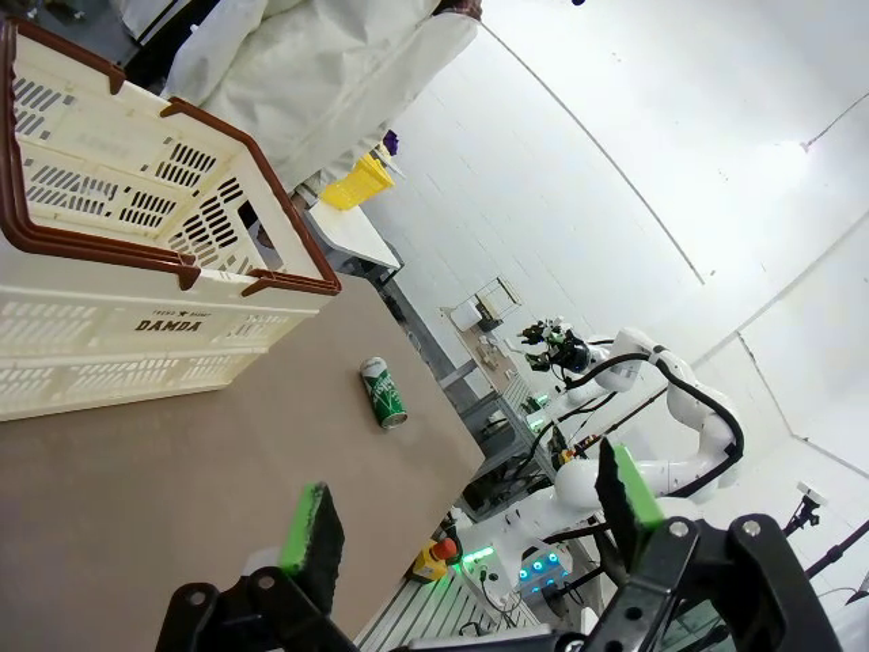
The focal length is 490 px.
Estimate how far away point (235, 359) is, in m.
0.506
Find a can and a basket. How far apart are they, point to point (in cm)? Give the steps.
Can: pixel (384, 397), depth ≈ 90.4 cm
Basket: pixel (140, 291), depth ≈ 29.0 cm
Difference across the image ≈ 16.0 cm
Depth difference = 90.4 − 29.0 = 61.4 cm
Distance = √(difference across the image² + depth difference²) = √(16.0² + 61.4²) = 63.5 cm
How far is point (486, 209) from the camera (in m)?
4.862
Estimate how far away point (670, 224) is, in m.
4.231
